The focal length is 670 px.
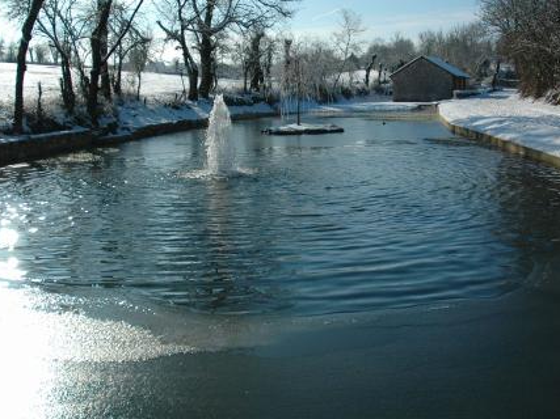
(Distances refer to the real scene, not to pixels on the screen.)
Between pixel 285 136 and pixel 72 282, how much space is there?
21107 millimetres

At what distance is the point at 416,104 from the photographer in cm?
6611

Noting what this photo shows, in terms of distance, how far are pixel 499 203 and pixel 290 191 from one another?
3722 millimetres

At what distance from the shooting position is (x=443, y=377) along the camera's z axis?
4.56 metres

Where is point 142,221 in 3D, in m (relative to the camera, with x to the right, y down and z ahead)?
(-2.04, 0.18, 9.89)

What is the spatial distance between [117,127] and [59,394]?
2497cm

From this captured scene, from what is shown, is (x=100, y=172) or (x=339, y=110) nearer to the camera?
(x=100, y=172)

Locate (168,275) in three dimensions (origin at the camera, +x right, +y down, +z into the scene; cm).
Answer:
(-118, 70, 704)

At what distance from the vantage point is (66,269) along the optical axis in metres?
7.36

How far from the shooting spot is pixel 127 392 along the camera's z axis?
14.4 ft

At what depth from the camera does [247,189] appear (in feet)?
42.2

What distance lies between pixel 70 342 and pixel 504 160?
1452 centimetres

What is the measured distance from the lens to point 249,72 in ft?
232

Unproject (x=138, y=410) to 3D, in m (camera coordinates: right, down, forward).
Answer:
(-0.88, 1.25, 4.13)

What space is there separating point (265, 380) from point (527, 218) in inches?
261

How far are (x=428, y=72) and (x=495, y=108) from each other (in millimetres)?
36796

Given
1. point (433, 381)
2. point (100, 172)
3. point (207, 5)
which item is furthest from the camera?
point (207, 5)

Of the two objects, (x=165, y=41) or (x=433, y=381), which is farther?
(x=165, y=41)

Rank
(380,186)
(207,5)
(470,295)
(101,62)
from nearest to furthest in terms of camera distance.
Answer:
(470,295) → (380,186) → (101,62) → (207,5)

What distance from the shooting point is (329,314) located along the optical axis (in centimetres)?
583

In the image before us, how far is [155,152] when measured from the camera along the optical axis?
2141 centimetres

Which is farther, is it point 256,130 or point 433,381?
point 256,130

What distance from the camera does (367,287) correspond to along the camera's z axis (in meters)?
6.55
